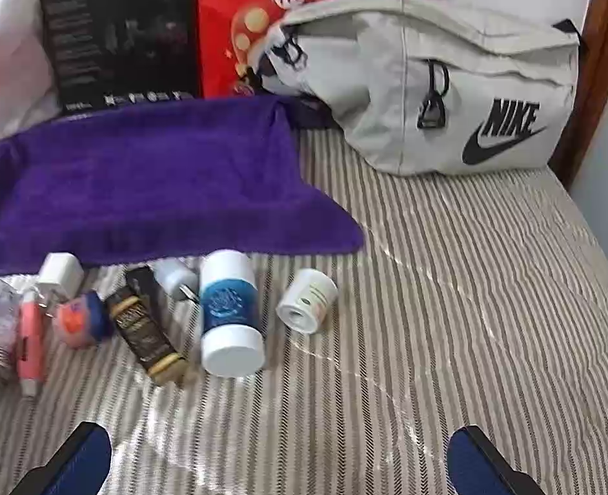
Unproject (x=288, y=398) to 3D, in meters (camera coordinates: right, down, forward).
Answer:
(-0.009, 0.087, 0.218)

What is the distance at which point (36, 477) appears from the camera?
6.3 cm

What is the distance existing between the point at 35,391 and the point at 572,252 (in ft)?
1.579

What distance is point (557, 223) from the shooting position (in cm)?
37.7

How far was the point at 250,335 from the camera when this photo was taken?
0.701 feet

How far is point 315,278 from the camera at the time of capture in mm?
251

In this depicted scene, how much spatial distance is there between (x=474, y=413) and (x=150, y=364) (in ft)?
0.656

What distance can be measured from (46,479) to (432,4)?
1.355 ft

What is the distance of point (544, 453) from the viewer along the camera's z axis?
0.648ft

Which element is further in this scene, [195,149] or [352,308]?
[195,149]

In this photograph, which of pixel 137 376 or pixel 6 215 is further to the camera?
pixel 6 215

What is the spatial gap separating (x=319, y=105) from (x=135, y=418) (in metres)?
0.377

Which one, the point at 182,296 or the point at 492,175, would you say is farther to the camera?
the point at 492,175

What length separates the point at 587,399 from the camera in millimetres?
228

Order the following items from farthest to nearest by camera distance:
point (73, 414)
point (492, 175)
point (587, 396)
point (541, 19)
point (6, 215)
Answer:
point (541, 19) > point (492, 175) > point (6, 215) > point (587, 396) > point (73, 414)

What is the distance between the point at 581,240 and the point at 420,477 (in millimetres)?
330

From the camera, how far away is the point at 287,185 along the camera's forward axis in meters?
0.311

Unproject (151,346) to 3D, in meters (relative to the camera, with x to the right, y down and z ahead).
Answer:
(-0.089, 0.055, 0.213)

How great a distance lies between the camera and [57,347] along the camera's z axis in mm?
229

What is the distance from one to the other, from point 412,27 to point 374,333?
0.867 feet

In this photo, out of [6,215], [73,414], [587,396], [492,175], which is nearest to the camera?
[73,414]

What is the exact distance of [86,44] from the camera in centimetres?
41.7

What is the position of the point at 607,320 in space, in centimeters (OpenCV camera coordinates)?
(28.1, 5.3, 28.4)
